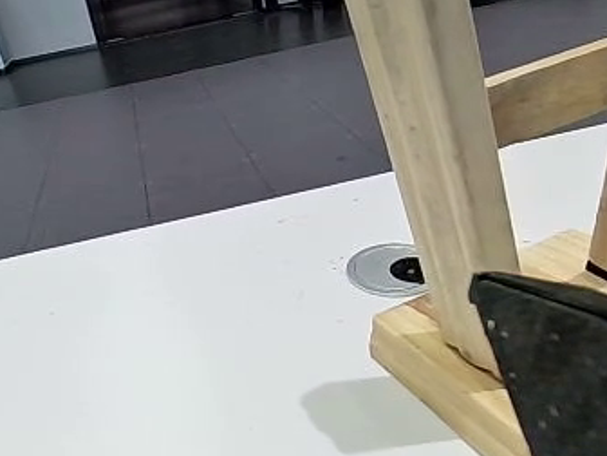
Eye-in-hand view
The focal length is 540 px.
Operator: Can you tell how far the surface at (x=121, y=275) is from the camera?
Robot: ~41.5 centimeters
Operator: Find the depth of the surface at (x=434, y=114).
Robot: ~20.4 centimeters
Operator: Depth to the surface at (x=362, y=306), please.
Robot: ~35.2 centimeters
